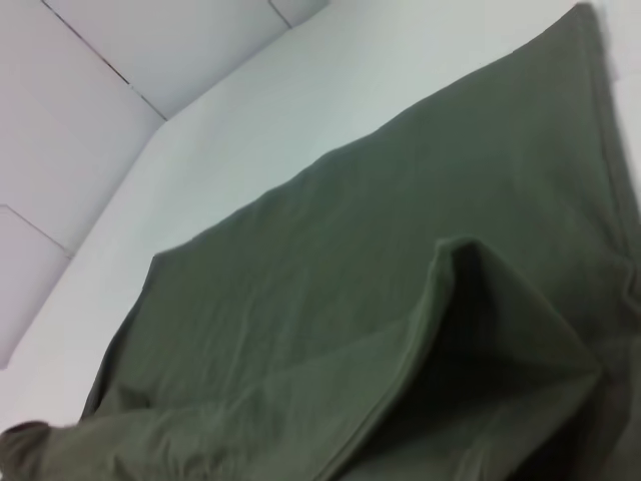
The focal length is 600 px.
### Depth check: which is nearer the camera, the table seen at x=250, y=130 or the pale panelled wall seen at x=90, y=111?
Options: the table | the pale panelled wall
the table

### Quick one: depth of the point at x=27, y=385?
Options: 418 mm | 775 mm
775 mm

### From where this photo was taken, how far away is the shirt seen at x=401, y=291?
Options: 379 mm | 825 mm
379 mm

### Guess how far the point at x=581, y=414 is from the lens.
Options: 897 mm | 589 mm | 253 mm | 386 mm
253 mm

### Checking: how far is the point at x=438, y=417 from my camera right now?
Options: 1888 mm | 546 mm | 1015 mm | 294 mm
294 mm

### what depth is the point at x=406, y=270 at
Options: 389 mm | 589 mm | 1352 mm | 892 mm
389 mm

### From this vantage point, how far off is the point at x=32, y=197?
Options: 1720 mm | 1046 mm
1046 mm

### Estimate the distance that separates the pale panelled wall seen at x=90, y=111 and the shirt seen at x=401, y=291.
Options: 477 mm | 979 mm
979 mm

